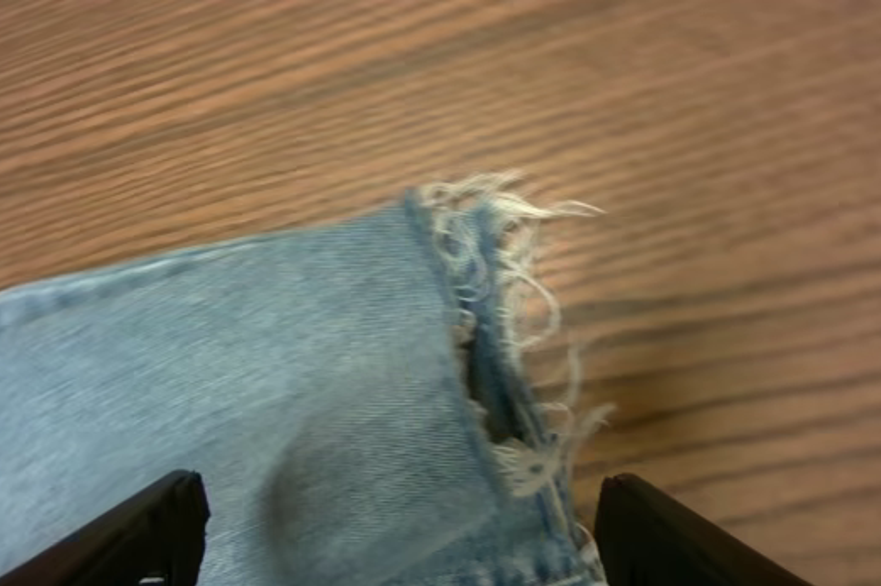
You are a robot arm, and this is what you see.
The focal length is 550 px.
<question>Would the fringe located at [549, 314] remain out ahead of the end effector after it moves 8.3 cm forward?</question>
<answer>no</answer>
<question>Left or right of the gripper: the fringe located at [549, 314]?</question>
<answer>right</answer>
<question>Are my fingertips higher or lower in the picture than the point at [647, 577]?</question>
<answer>higher</answer>
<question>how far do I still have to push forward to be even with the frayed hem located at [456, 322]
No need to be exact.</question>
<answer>6 cm</answer>
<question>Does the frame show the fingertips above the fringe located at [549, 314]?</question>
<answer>no</answer>
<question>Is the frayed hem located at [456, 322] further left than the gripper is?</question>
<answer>no</answer>
